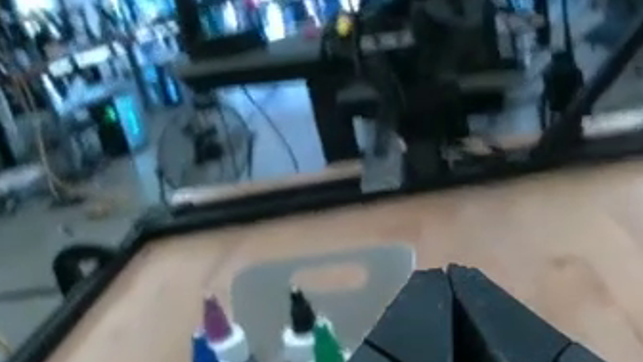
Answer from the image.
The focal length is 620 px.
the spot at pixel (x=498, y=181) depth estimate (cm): 73.5
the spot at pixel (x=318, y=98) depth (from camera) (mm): 1172
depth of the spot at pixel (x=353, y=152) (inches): 45.0
